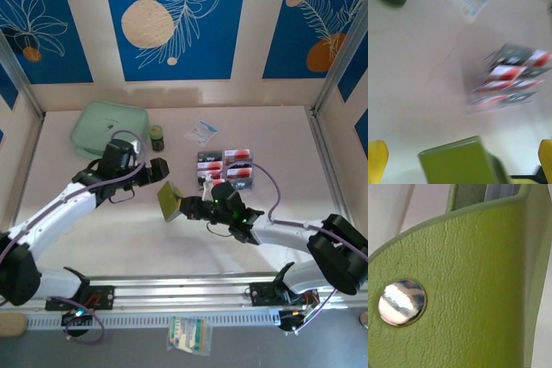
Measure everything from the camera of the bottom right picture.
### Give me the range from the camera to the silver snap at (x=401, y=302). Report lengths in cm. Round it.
7 centimeters

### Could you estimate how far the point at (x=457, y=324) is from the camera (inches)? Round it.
3 inches

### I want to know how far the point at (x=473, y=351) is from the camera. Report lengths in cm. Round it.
7 centimeters

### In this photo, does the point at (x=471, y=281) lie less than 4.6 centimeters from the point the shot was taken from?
No

